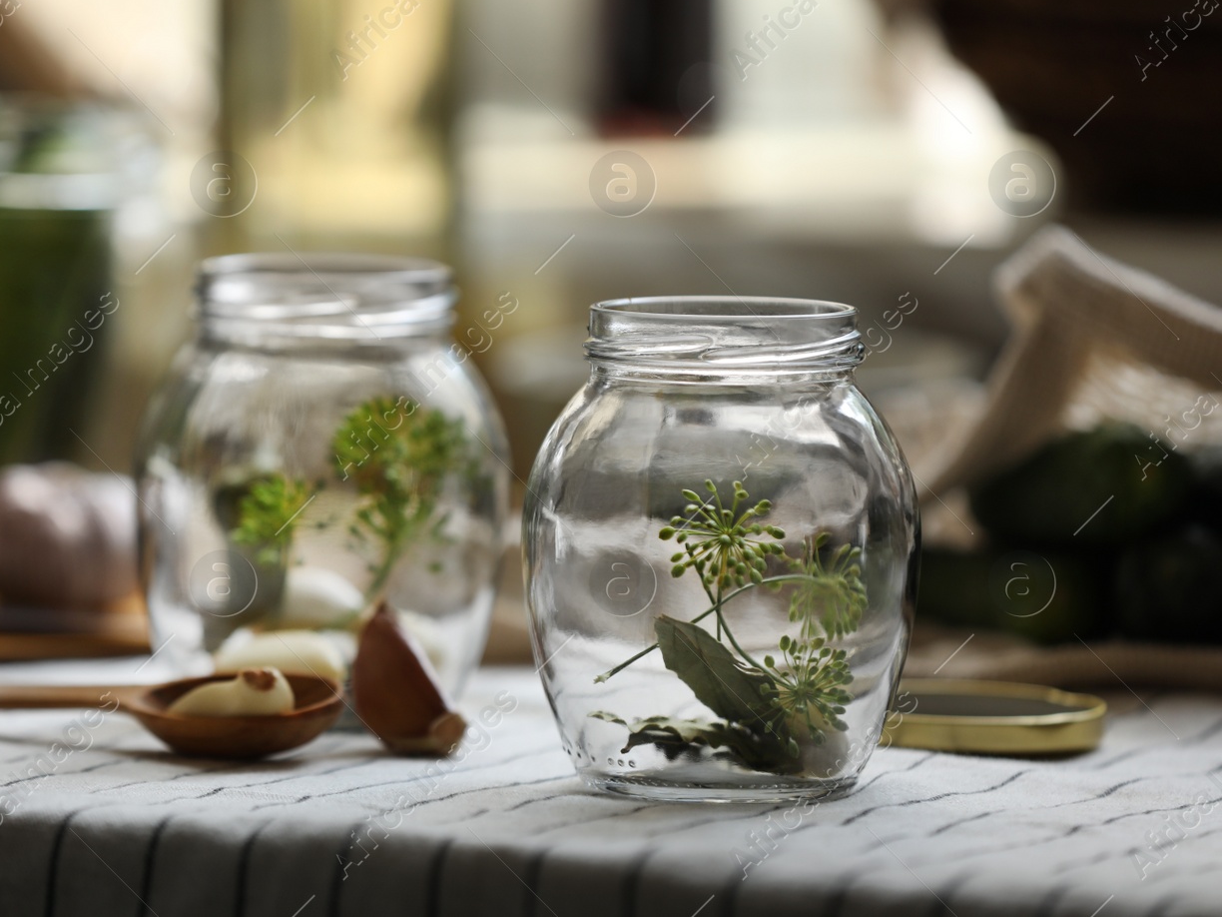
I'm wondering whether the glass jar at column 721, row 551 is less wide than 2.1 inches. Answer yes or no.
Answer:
No
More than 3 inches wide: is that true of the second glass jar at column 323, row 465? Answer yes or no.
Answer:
Yes
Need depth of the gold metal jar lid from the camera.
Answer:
I'd say 27.5 inches.
